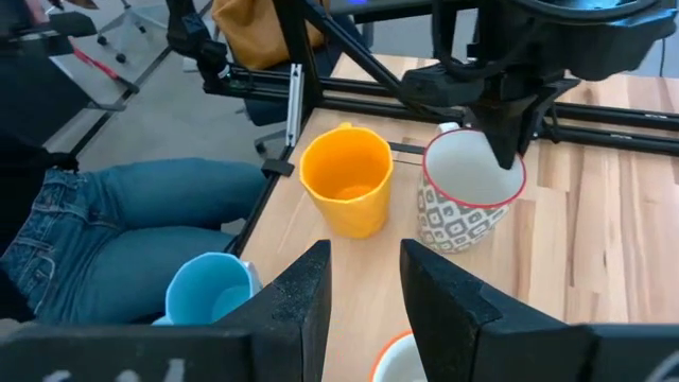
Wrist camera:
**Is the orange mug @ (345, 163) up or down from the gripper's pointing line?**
In the gripper's own frame, pointing straight at the orange mug @ (345, 163) requires the gripper to move down.

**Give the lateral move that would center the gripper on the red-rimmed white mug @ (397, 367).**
Roughly 1.2 inches right for the red-rimmed white mug @ (397, 367).

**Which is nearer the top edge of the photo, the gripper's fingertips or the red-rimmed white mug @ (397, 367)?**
The gripper's fingertips are closer to the top edge than the red-rimmed white mug @ (397, 367).

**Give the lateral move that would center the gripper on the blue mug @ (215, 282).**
Roughly 5.8 inches left for the blue mug @ (215, 282).

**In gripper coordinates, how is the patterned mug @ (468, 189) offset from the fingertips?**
The hand-frame displacement from the fingertips to the patterned mug @ (468, 189) is 4.4 inches right, 2.0 inches down and 7.9 inches forward.

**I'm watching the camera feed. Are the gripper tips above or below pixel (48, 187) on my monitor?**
The gripper tips appear below pixel (48, 187) in the camera image.

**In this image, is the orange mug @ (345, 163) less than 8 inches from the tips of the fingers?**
No

